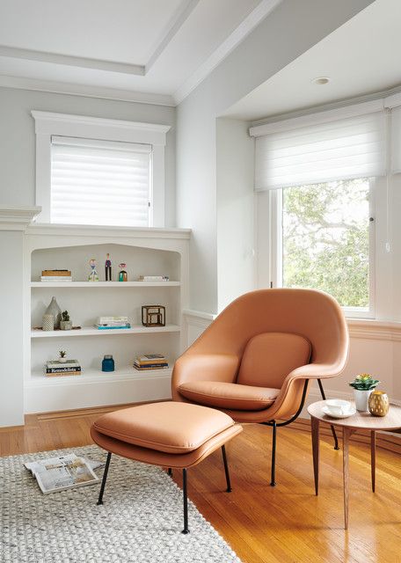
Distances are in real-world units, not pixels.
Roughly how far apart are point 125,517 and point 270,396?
88cm

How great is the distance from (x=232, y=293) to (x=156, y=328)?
766 mm

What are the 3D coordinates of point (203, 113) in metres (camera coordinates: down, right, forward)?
(-1.34, 0.02, 4.00)

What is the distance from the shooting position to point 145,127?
441 cm

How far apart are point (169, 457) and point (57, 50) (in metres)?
3.04

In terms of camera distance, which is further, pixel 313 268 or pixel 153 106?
pixel 153 106

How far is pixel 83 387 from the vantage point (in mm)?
3926

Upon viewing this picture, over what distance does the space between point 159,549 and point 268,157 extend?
284 cm

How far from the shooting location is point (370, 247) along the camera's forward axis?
338 centimetres

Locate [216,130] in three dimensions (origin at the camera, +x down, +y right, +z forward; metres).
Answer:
(-1.14, 0.12, 3.79)

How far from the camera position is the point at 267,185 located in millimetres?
3848

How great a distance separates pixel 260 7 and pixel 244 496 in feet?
9.00

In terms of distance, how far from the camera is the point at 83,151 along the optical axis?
14.0 feet

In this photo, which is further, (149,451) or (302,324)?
(302,324)

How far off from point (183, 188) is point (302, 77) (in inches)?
63.1

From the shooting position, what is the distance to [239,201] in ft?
12.8

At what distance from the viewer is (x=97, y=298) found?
429 cm

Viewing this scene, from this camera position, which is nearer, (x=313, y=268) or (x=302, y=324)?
(x=302, y=324)

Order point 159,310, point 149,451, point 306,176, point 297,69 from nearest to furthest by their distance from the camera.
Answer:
point 149,451 → point 297,69 → point 306,176 → point 159,310

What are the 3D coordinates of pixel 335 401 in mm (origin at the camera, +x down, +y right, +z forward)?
(541, 608, 2270)

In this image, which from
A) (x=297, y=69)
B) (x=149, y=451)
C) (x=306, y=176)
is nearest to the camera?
(x=149, y=451)

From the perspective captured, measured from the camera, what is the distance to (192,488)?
2.46 m

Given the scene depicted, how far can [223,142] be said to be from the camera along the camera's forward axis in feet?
12.5
